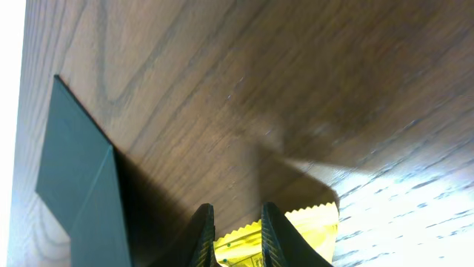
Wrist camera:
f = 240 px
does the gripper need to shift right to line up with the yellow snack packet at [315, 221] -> Yes
